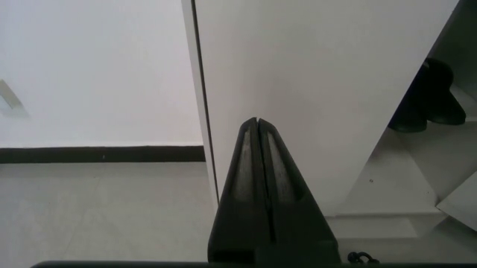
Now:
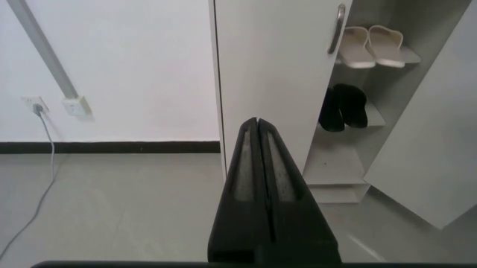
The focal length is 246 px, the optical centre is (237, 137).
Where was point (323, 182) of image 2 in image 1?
[372, 211]
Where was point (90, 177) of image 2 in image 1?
[24, 199]
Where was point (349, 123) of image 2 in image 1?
[431, 117]
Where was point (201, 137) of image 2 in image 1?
[184, 140]
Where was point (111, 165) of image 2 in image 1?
[57, 181]
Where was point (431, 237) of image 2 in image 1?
out of view
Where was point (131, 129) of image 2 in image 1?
[83, 130]
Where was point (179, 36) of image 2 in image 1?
out of view
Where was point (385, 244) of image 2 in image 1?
out of view
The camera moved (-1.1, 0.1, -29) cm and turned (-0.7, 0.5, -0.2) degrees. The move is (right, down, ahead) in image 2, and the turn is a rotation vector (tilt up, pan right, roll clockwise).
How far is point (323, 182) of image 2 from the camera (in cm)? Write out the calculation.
Same point in image 1: (372, 211)
Lens distortion: small
Corrected for the turn = (372, 211) rotated by (0.7, -0.5, 0.2) degrees = (368, 208)
Shift in x = 368 - 323 = 45 px
Pixels from centre = 368 - 237 = 131 px
Depth = (focal length * move right - pixels from centre * move ahead) / shift = (246 * (-1.1) - 131 * (-29)) / 45 = (-270.6 - (-3799)) / 45 = 3528.4 / 45 = 78.4 cm
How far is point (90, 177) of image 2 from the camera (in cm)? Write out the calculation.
Same point in image 1: (24, 199)
Lens distortion: small
Corrected for the turn = (24, 199) rotated by (0.7, -0.5, 0.2) degrees = (21, 196)
Shift in x = 21 - 90 = -69 px
Pixels from centre = 21 - 237 = -216 px
Depth = (focal length * move right - pixels from centre * move ahead) / shift = (246 * (-1.1) - (-216) * (-29)) / (-69) = (-270.6 - 6264) / (-69) = -6534.6 / (-69) = 94.7 cm
